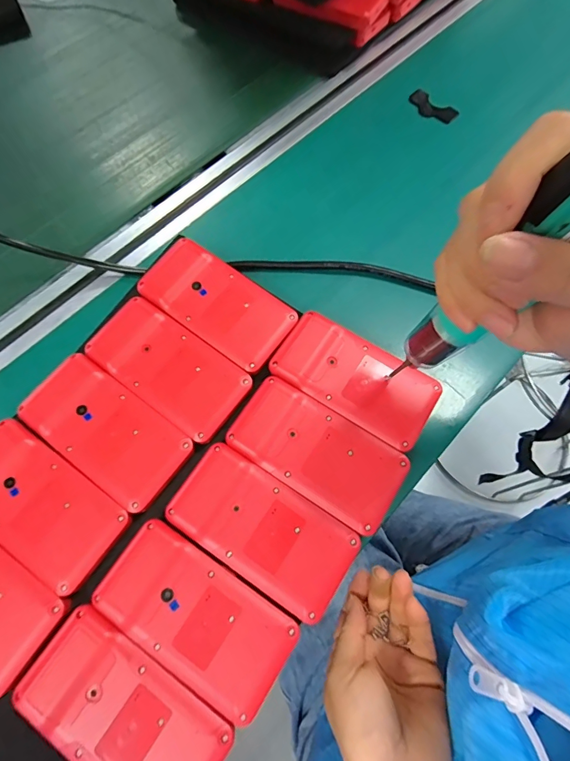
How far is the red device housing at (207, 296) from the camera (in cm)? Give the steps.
Edges: (157, 260), (277, 347)
Actual size ≈ 11.6 cm
Size in the image = √((277 - 157)² + (347 - 260)²) = 148 px
Focal length ≈ 420 px
Distance = focal length × actual size / size in the image = 420 × 11.6 / 148 = 32.9 cm
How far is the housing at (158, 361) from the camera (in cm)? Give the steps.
Edges: (109, 320), (229, 415)
Actual size ≈ 11.4 cm
Size in the image = √((229 - 109)² + (415 - 320)²) = 153 px
Distance = focal length × actual size / size in the image = 420 × 11.4 / 153 = 31.3 cm
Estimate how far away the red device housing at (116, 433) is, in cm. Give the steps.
Edges: (46, 380), (167, 482)
Actual size ≈ 11.3 cm
Size in the image = √((167 - 46)² + (482 - 380)²) = 158 px
Distance = focal length × actual size / size in the image = 420 × 11.3 / 158 = 30.0 cm
